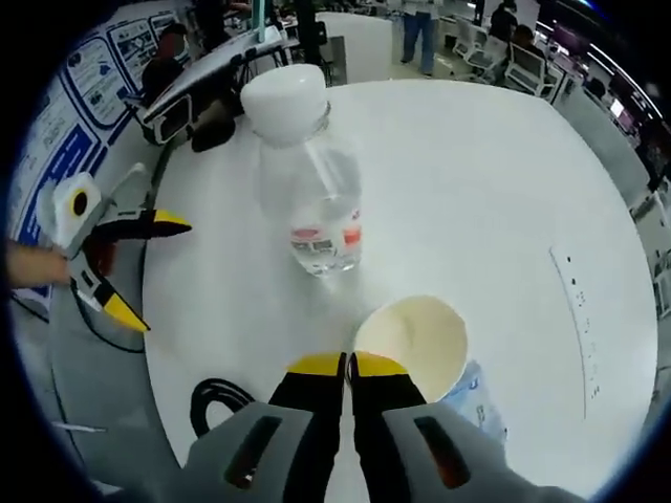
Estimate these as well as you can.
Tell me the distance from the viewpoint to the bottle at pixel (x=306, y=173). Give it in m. The bottle at pixel (x=306, y=173) sits about 0.088 meters away.
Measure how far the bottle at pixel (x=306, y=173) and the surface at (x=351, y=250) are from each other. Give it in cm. Close to 7.4 centimeters.
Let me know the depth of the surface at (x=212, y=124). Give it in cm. That's 32.1 centimeters.
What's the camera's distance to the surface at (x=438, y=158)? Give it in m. I'd say 0.265 meters.
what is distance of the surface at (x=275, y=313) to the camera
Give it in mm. Estimated at 202 millimeters.
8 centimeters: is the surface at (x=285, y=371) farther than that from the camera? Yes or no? Yes.
